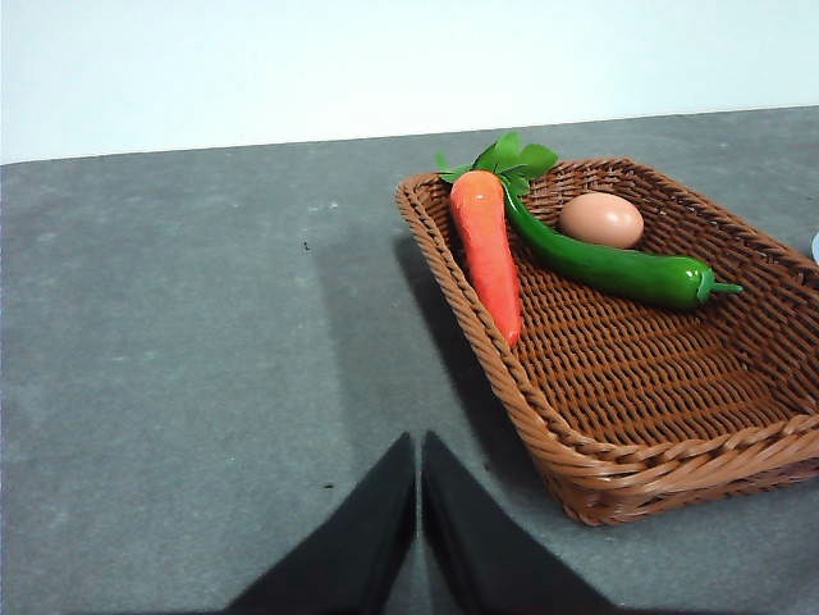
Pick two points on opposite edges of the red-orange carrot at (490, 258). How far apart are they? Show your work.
Physical size ≈ 2.9 cm
Edge pixels: (466, 262), (511, 255)
Apparent size = sqrt((511 - 466)^2 + (262 - 255)^2) = 46 px
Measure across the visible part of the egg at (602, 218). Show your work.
Physical size ≈ 5.9 cm
Edge pixels: (560, 211), (642, 226)
Apparent size = sqrt((642 - 560)^2 + (226 - 211)^2) = 83 px
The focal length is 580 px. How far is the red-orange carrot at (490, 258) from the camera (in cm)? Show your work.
Depth = focal length * physical size / apparent size = 580 * 2.9 / 46 = 36.6 cm
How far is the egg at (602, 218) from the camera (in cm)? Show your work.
Depth = focal length * physical size / apparent size = 580 * 5.9 / 83 = 41.2 cm
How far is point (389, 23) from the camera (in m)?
0.688
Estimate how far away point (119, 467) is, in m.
0.285
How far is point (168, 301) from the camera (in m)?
0.414
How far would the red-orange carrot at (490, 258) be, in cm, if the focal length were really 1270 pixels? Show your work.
Depth = focal length * physical size / apparent size = 1270 * 2.9 / 46 = 80.1 cm
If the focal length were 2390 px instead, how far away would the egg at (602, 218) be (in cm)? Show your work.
Depth = focal length * physical size / apparent size = 2390 * 5.9 / 83 = 169.9 cm
